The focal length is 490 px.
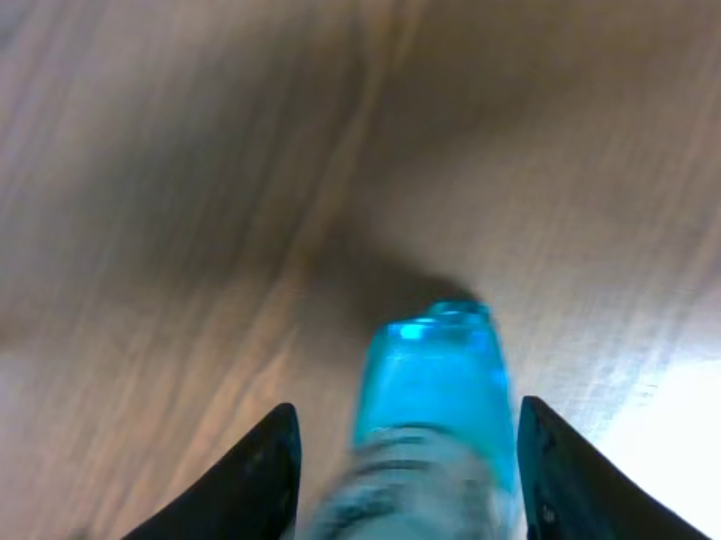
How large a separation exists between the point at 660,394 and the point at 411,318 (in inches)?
4.63

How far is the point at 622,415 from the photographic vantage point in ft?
0.692

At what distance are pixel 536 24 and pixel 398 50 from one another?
0.231 feet

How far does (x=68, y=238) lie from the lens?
308 mm

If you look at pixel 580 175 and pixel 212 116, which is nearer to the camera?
pixel 580 175

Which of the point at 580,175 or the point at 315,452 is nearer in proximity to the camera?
the point at 580,175

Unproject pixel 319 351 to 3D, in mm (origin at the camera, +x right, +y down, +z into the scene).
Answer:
(-20, 42, 256)

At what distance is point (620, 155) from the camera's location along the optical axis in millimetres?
217

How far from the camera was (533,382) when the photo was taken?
22.3cm

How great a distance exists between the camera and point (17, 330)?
1.032 ft

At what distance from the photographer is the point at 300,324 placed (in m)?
0.260

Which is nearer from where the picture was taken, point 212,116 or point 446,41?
point 446,41

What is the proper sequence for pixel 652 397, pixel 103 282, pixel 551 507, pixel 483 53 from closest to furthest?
pixel 551 507 < pixel 652 397 < pixel 483 53 < pixel 103 282

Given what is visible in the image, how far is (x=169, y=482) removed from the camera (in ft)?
0.907

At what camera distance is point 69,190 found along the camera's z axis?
0.310 meters

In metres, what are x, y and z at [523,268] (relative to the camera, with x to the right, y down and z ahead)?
(0.078, -0.001, 0.228)

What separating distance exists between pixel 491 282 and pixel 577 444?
0.166m

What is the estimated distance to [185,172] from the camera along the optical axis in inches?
11.27

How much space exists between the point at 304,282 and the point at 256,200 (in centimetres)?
5.3

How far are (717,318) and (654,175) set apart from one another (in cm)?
7.0

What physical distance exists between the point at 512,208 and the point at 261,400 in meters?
0.163

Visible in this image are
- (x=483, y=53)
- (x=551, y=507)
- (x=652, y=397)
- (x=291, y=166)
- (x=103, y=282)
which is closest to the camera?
(x=551, y=507)

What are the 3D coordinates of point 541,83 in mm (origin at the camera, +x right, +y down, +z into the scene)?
(88, -91, 230)
